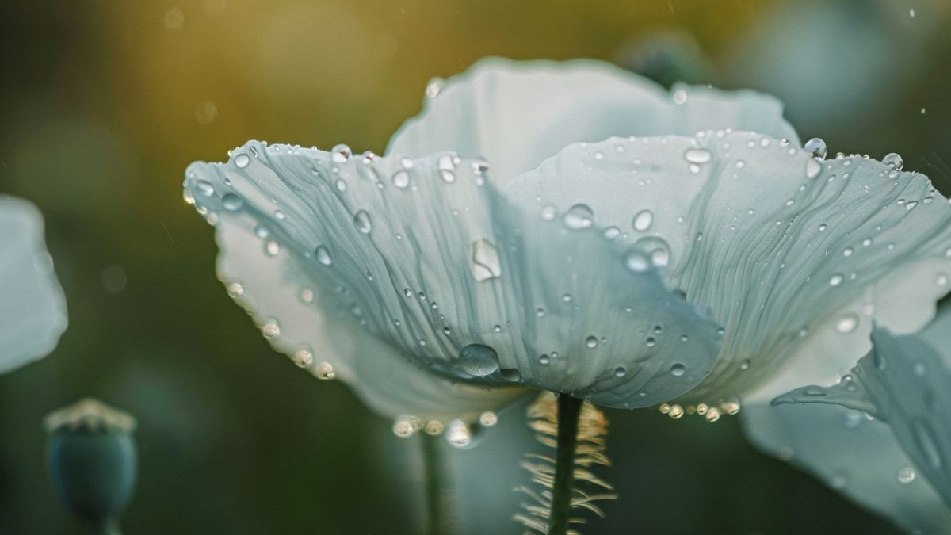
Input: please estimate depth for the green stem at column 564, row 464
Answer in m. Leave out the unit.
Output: 0.194
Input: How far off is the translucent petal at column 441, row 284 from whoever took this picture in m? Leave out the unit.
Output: 0.191
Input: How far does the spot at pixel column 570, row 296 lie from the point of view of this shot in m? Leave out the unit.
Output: 0.188
